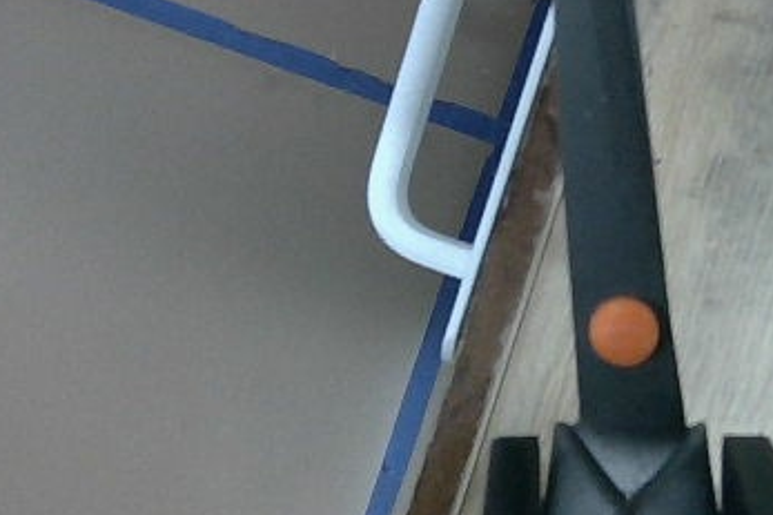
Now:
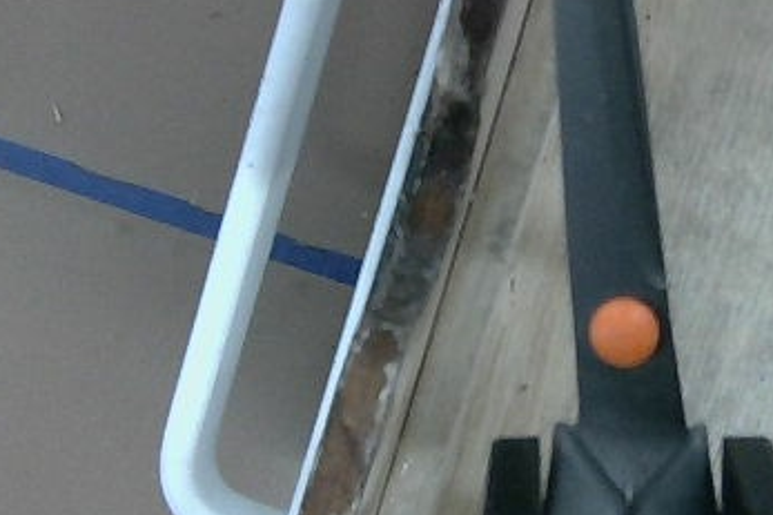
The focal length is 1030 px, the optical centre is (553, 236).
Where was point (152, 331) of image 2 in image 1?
[295, 174]
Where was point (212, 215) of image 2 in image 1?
[354, 72]
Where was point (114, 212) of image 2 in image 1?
[263, 67]
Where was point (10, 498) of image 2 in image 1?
[169, 321]
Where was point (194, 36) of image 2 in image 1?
out of view
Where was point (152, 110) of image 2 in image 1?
out of view
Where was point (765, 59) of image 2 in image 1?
out of view
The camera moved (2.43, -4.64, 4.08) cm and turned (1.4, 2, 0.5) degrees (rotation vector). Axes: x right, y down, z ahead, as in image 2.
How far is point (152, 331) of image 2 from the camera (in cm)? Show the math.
Same point in image 1: (295, 174)
Lens distortion: small
Without the rotation = (295, 174) rotated by (-1.4, -2, -0.5) degrees = (256, 201)
Disparity in y = 201 − 331 = -130 px
Pixels from centre = 201 − 236 = -35 px
Depth = (focal length × move down − pixels from centre × move ahead) / disparity = (1030 × (-4.64) − (-35) × 4.08) / (-130) = (-4779.2 − (-142.8)) / (-130) = -4636.4 / (-130) = 35.7 cm
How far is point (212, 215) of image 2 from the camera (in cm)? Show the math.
Same point in image 1: (354, 72)
Lens distortion: small
Without the rotation = (354, 72) rotated by (-1.4, -2, -0.5) degrees = (316, 98)
Disparity in y = 98 − 215 = -117 px
Pixels from centre = 98 − 236 = -138 px
Depth = (focal length × move down − pixels from centre × move ahead) / disparity = (1030 × (-4.64) − (-138) × 4.08) / (-117) = (-4779.2 − (-563.04)) / (-117) = -4216.16 / (-117) = 36.0 cm
